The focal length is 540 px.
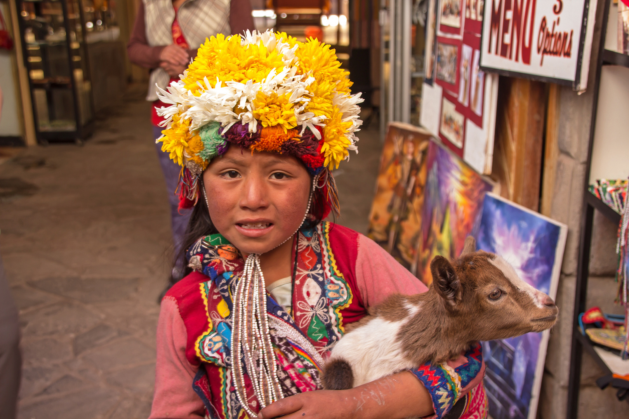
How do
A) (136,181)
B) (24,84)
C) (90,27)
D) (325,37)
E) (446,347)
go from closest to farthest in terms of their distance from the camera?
(446,347), (136,181), (24,84), (90,27), (325,37)

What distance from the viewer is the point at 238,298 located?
1.45 meters

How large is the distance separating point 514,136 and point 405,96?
299cm

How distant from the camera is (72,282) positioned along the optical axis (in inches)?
173

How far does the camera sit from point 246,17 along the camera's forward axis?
3.08m

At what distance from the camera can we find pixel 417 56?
561cm

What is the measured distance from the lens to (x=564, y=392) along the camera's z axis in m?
2.40

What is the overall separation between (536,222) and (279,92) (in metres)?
1.60

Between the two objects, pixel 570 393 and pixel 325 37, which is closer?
pixel 570 393

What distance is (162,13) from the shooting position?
3152 millimetres

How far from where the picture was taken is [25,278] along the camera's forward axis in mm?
4445

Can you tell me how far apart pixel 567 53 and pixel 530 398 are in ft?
4.82

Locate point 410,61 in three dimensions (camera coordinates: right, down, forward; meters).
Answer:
(0.97, -1.48, 5.45)

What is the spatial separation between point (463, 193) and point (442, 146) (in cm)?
60

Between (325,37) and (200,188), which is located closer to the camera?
(200,188)

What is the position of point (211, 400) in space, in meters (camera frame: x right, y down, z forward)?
(-0.28, 0.53, 1.50)

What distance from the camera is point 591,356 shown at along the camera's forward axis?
226cm

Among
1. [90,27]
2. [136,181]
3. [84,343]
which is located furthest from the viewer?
[90,27]

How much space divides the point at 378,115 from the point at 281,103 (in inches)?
348

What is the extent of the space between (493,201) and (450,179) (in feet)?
2.32

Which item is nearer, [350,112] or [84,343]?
[350,112]

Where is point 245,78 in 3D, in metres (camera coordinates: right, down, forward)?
(-0.16, -0.31, 1.30)

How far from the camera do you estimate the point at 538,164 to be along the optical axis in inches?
101
